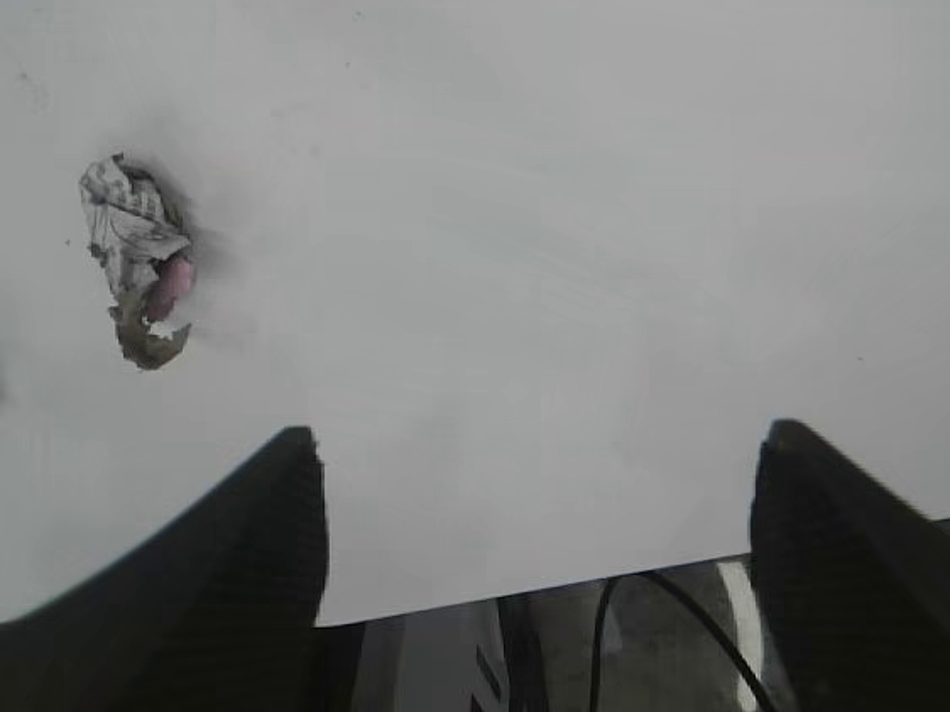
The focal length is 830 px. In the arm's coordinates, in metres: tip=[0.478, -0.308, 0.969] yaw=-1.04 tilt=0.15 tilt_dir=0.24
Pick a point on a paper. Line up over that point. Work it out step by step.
Paper: pixel (141, 246)
Going straight down, the gripper lands at: (503, 206)
Gap right in the picture: about -0.118 m
Gap up in the picture: about -0.008 m
Picture right, in the arm's axes = (cos(yaw), sin(yaw)) = (cos(-1.04), sin(-1.04)) = (0.506, -0.862)
Picture up, in the arm's axes = (-sin(yaw), cos(yaw)) = (0.862, 0.506)
Move = gap right * picture right + gap up * picture up = -0.118 * (0.506, -0.862) + (-0.008) * (0.862, 0.506) = (-0.067, 0.098) m
Goal = tip + move = (0.478, -0.308) + (-0.067, 0.098) = (0.411, -0.210) m
Distance to move = sqrt((-0.067)^2 + 0.098^2) = 0.119 m
Lined up to begin with (within 0.02 m)? 0.119 >= 0.02, so no
